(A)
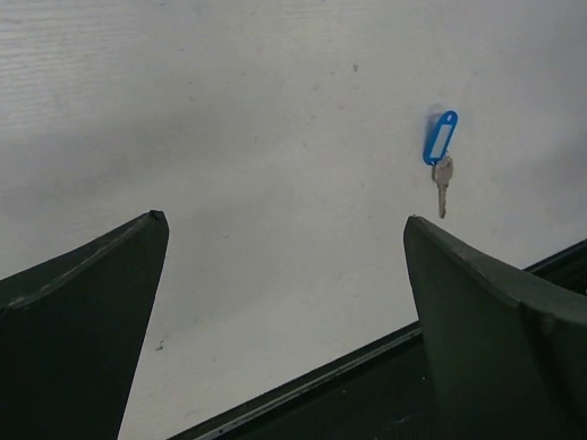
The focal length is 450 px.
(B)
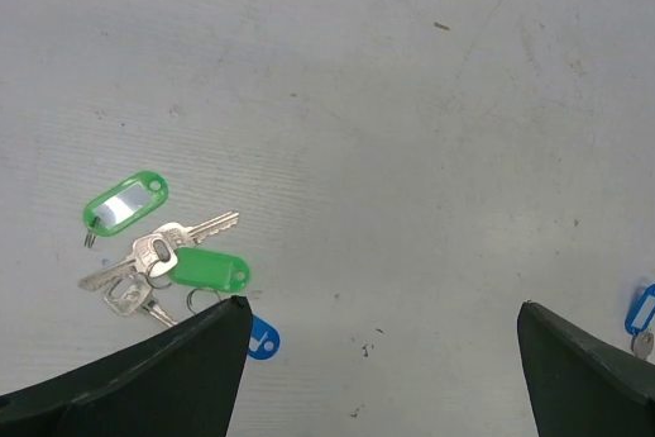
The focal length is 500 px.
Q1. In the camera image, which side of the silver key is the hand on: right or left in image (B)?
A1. Right.

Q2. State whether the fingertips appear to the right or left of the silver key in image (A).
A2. Left.

